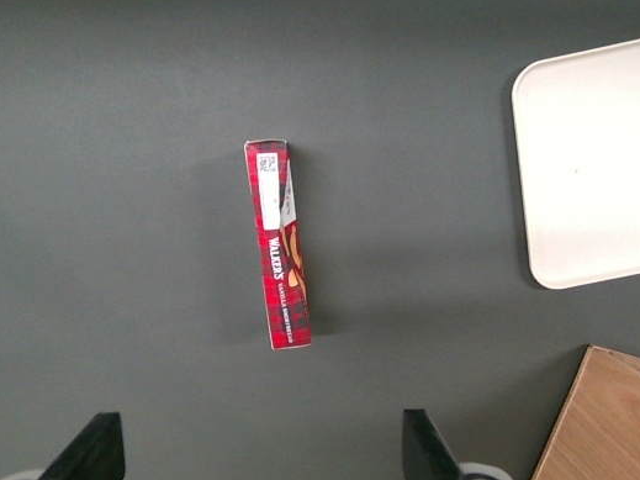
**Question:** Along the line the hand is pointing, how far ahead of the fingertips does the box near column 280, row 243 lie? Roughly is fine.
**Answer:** 32 cm

